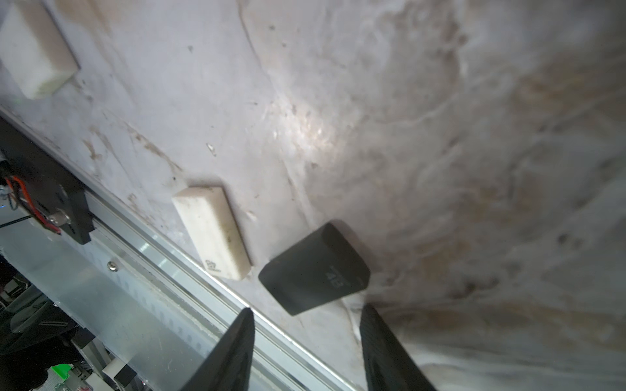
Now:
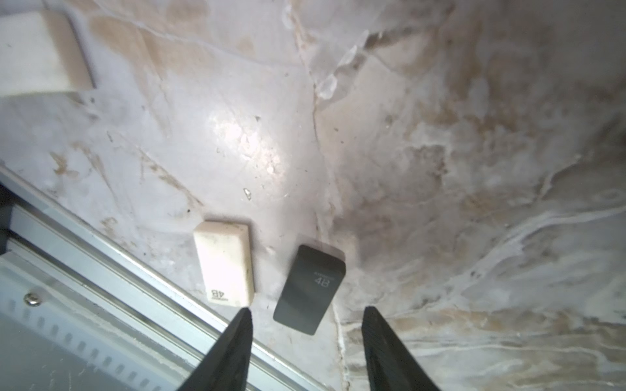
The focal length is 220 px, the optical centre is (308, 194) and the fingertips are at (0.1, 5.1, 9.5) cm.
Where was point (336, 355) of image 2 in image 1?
[356, 349]
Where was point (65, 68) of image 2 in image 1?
[46, 52]
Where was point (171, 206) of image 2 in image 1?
[161, 175]
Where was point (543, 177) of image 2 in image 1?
out of view
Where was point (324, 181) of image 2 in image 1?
[280, 112]
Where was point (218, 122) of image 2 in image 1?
[162, 68]
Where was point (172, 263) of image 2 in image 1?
[181, 234]
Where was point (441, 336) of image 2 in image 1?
[512, 346]
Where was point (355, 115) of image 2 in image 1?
out of view
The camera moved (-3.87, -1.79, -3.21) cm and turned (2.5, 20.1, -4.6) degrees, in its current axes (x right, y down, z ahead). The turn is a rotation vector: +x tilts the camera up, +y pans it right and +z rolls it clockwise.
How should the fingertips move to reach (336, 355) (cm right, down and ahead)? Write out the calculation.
Match in image 1: (356, 349)
Lens distortion: small
Without the rotation = (356, 349) rotated by (-2.5, -20.1, 4.6) degrees = (265, 363)
Disparity in x = 265 - 336 = -71 px
Pixels from centre = 265 - 308 = -43 px
Depth = (focal length * move right - pixels from centre * move ahead) / disparity = (220 * (-3.87) - (-43) * (-3.21)) / (-71) = (-851.4 - 138.03) / (-71) = -989.43 / (-71) = 13.9 cm
Right of the camera: about 1.8 cm
Down from the camera: about 9.5 cm
From the fingertips = (right, down, depth) - fingertips = (1.8, 9.5, 13.9) - (0.1, 5.1, 9.5) = (1.7, 4.4, 4.4) cm
If I closed now, would that point be between the fingertips? no
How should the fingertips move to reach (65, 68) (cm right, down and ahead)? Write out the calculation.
Match in image 1: (46, 52)
Lens distortion: small
Without the rotation = (46, 52) rotated by (-2.5, -20.1, 4.6) degrees = (-239, -83)
Disparity in x = -239 - 65 = -304 px
Pixels from centre = -239 - 308 = -547 px
Depth = (focal length * move right - pixels from centre * move ahead) / disparity = (220 * (-3.87) - (-547) * (-3.21)) / (-304) = (-851.4 - 1755.87) / (-304) = -2607.27 / (-304) = 8.6 cm
Right of the camera: about -9.5 cm
Down from the camera: about -4.6 cm
From the fingertips = (right, down, depth) - fingertips = (-9.5, -4.6, 8.6) - (0.1, 5.1, 9.5) = (-9.6, -9.7, -0.9) cm
If I closed now, would that point be between the fingertips? no
